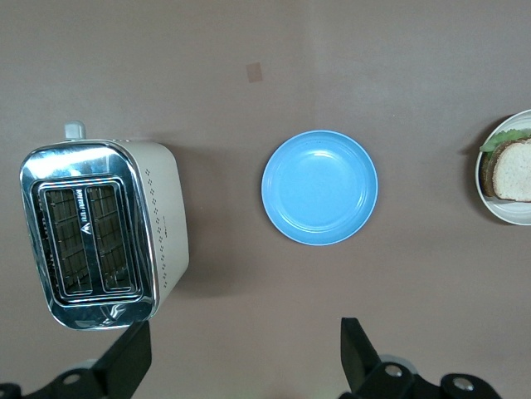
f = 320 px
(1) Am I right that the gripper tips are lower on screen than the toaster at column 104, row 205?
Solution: Yes
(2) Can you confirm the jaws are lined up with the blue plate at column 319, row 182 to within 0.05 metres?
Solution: No
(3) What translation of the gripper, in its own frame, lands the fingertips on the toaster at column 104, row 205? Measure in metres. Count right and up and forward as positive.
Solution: [-0.203, 0.037, 0.254]
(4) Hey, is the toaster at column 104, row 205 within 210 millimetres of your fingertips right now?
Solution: No
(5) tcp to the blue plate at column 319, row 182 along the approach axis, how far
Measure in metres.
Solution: 0.407
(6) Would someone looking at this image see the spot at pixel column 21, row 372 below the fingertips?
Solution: Yes
